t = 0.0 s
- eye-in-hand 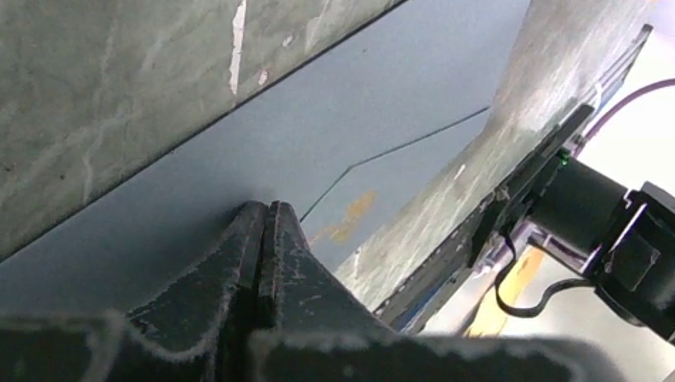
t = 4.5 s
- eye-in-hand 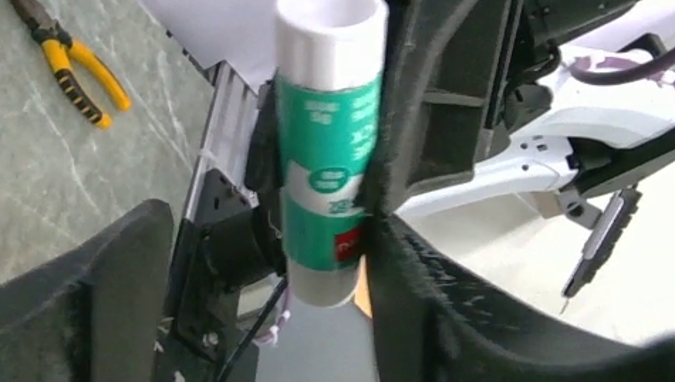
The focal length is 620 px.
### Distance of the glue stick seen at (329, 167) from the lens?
116 mm

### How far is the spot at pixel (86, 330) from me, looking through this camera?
85 mm

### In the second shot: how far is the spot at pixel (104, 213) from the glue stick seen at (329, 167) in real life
409 mm

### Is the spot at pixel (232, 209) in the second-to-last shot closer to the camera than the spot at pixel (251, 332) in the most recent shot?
Yes

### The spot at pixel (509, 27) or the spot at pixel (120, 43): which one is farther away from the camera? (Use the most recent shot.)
The spot at pixel (120, 43)

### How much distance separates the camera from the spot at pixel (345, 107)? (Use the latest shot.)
108 mm

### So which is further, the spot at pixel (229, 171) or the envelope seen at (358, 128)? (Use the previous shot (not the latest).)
The envelope seen at (358, 128)

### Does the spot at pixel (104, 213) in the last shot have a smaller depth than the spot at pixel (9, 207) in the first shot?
No

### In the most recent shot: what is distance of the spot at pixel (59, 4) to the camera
521 mm

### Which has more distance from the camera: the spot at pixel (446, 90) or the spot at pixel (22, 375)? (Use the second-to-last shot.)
The spot at pixel (446, 90)

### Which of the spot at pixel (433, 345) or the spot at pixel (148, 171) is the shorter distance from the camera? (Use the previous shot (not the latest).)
The spot at pixel (433, 345)

